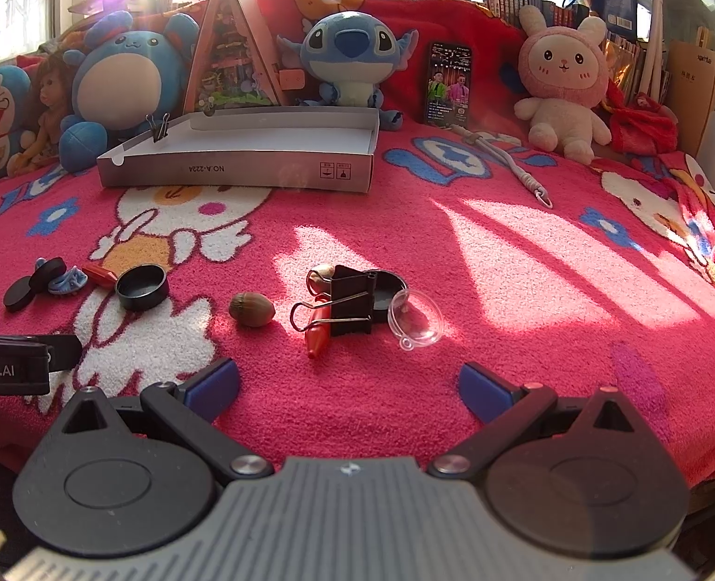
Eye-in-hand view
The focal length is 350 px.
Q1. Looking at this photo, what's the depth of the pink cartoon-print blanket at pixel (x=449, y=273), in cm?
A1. Roughly 21.2 centimeters

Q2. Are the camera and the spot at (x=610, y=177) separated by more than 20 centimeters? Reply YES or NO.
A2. YES

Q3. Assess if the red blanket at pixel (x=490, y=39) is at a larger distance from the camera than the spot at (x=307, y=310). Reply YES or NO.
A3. YES

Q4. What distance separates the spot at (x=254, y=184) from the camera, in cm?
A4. Roughly 29.2 centimeters

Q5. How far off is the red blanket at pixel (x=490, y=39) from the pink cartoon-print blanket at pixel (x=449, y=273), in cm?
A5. Roughly 52.3 centimeters

